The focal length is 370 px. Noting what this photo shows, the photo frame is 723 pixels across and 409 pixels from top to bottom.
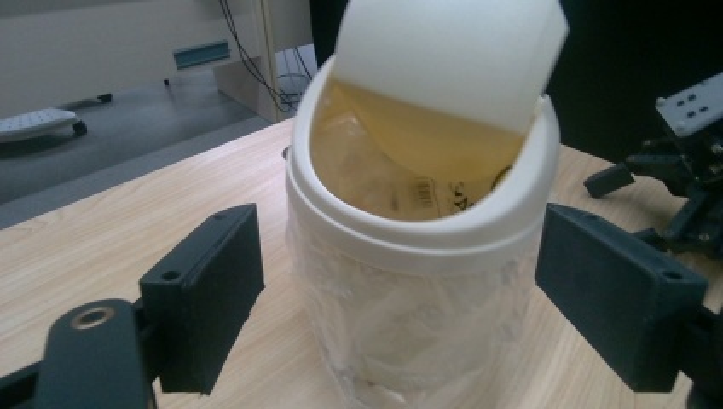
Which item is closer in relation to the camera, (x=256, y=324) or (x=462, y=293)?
(x=462, y=293)

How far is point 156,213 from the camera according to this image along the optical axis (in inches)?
13.97

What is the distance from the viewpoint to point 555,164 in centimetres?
15.4

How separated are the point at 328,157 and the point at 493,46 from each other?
0.406 feet

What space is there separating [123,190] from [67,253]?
90 millimetres

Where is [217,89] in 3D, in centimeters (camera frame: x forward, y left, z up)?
(203.9, 79.1, 63.4)

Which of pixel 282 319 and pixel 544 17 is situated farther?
pixel 282 319

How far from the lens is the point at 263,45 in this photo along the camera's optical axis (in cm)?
150.5

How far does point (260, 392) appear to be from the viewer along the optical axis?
0.226m

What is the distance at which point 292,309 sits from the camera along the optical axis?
273 millimetres

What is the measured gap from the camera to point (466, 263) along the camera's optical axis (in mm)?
148

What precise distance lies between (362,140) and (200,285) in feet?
0.629

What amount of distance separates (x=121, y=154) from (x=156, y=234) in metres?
1.448

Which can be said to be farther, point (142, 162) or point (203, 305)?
point (142, 162)

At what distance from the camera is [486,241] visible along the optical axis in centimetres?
14.5

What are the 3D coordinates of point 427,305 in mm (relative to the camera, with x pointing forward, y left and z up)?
(161, -29, -45)

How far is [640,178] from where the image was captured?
410 mm
